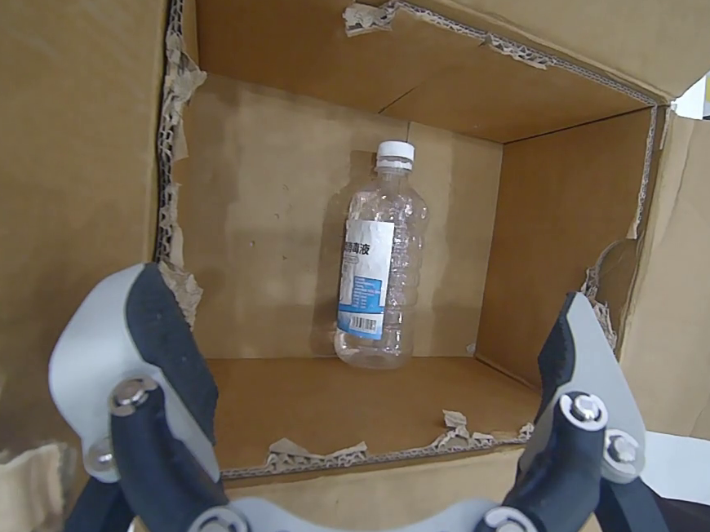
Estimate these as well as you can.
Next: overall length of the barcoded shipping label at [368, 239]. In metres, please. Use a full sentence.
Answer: The maximum extent of the barcoded shipping label at [368, 239] is roughly 0.090 m.
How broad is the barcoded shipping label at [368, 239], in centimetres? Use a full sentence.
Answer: The barcoded shipping label at [368, 239] has a width of 3.8 cm.
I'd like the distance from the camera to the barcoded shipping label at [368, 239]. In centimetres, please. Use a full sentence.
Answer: Relative to the camera, the barcoded shipping label at [368, 239] sits at a depth of 30.0 cm.
